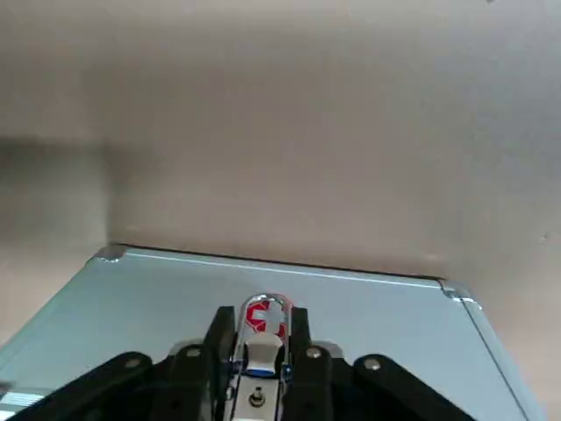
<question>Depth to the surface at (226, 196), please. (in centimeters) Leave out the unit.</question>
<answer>21.0</answer>
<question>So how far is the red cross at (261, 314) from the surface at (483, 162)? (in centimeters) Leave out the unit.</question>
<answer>14.7</answer>
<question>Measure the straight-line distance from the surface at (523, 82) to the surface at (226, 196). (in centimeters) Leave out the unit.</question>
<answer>16.9</answer>
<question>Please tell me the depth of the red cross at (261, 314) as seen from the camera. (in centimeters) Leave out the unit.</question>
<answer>17.6</answer>
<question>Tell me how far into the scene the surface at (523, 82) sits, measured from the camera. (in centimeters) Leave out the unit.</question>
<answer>16.7</answer>
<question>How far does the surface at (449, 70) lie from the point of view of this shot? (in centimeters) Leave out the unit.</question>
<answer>16.8</answer>
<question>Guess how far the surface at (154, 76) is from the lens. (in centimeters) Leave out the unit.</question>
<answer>18.1</answer>
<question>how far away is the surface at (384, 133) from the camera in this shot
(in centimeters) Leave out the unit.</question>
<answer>18.5</answer>
